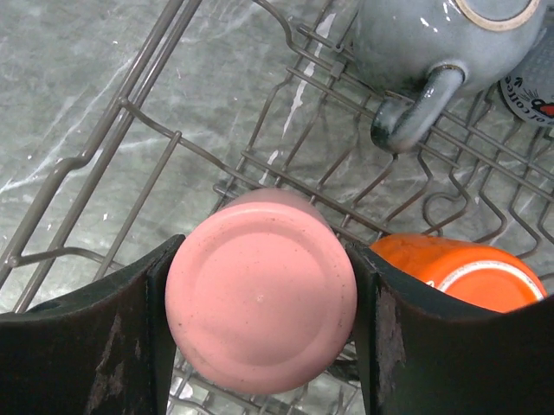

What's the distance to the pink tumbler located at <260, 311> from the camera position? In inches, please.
about 4.1 in

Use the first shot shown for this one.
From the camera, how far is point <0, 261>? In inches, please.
about 8.9 in

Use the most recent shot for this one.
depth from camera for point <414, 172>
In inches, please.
about 10.4 in

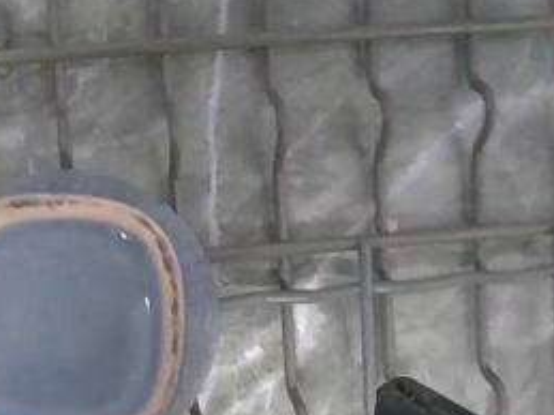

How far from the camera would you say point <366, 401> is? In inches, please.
about 9.6 in

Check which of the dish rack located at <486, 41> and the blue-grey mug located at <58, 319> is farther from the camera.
the dish rack

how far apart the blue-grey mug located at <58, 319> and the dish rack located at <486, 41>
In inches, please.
about 6.6 in

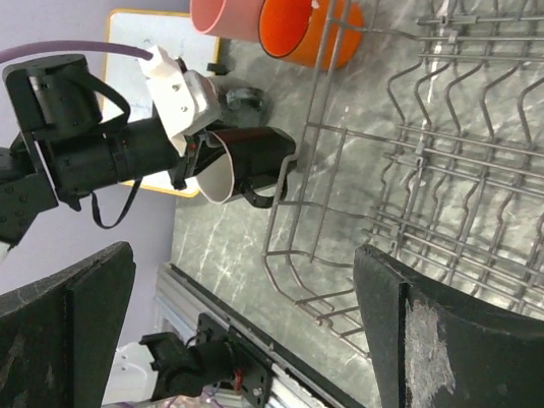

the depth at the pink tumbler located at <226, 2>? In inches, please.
about 17.1 in

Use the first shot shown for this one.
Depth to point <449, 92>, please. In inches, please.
about 7.0 in

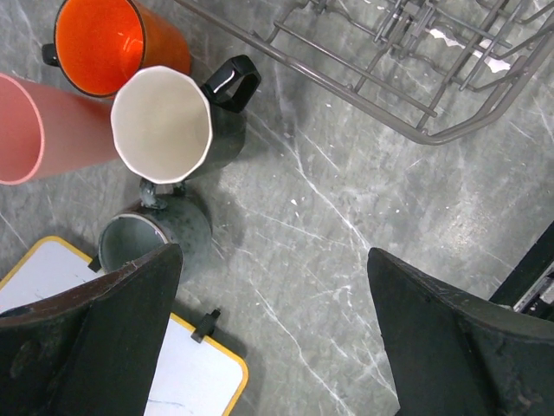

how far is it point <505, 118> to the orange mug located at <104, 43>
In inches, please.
about 14.6 in

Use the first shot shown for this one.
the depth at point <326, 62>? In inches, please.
about 10.0 in

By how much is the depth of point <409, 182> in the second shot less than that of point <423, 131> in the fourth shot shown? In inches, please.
2.1 in

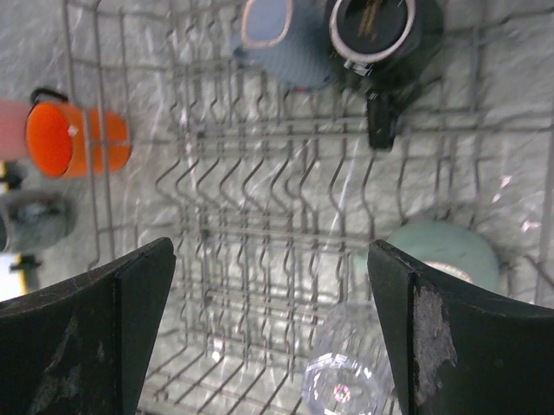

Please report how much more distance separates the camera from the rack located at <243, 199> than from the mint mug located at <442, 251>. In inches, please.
about 5.5 in

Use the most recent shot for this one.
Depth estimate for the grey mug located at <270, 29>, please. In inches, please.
about 9.6 in

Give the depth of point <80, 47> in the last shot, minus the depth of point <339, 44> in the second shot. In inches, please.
8.8 in

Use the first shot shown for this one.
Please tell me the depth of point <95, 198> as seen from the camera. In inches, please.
about 9.4 in

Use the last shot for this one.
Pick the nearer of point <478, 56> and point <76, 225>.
point <478, 56>

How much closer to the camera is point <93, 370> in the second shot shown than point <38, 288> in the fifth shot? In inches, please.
18.2 in

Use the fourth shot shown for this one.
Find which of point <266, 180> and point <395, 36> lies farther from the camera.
point <266, 180>

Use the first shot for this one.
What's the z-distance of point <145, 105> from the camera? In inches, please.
about 9.6 in

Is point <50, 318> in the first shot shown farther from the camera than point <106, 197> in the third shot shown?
no

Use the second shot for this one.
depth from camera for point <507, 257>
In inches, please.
about 10.2 in

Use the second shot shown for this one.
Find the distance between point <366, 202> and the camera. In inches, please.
about 9.8 in

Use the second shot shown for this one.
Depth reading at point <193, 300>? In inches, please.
about 5.6 in

